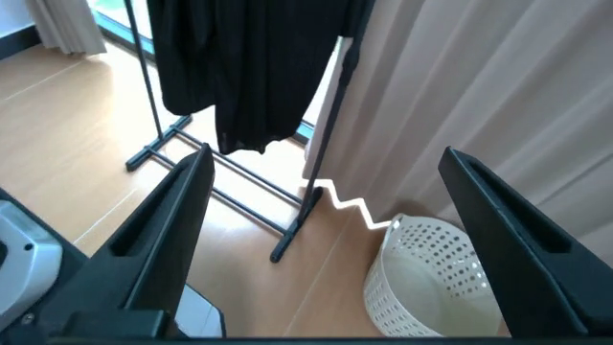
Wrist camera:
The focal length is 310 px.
Work out how far the surface at (388, 146) is from the camera's viewpoint.
About 1.11 m.
What distance is the surface at (224, 123) from the camera at?
About 0.80 m.
how far is the surface at (388, 146) from the surface at (52, 105) in real life
About 1.55 m.
